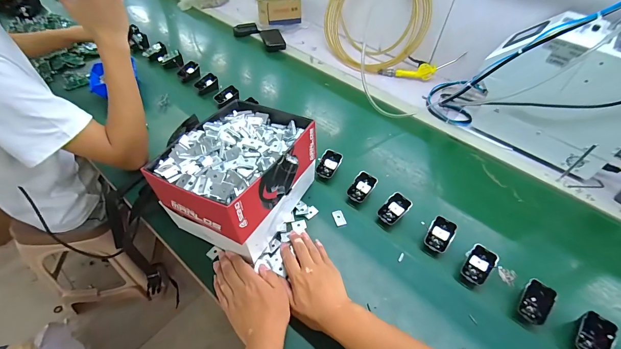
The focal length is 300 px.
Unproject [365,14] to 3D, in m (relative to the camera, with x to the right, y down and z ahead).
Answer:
(0.204, -0.591, 1.096)

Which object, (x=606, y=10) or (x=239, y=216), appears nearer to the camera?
(x=239, y=216)

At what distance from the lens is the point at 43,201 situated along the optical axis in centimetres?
68.2

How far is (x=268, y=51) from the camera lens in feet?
3.605

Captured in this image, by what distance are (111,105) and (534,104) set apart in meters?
0.949

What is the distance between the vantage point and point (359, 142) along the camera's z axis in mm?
948

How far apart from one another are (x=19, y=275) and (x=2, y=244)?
181mm

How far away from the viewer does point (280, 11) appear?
3.736 ft

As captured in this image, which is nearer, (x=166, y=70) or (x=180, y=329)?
(x=166, y=70)

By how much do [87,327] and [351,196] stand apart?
111.2cm

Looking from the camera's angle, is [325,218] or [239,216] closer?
[239,216]

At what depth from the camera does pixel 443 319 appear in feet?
1.652

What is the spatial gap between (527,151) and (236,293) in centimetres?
78.2

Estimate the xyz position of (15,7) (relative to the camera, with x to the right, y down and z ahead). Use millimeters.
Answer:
(-1142, -645, 1153)

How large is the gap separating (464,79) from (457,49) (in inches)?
3.87

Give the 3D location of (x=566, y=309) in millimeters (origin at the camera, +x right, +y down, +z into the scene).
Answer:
(502, 266, 585)

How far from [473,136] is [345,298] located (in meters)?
0.622

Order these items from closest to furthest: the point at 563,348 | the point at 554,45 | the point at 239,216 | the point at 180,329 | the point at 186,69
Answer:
the point at 239,216, the point at 563,348, the point at 554,45, the point at 186,69, the point at 180,329

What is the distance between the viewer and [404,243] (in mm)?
605

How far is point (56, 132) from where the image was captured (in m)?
0.551

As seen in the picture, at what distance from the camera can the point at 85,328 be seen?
1074mm

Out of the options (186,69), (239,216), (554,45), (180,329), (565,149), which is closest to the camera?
(239,216)

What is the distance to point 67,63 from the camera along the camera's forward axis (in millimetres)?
924
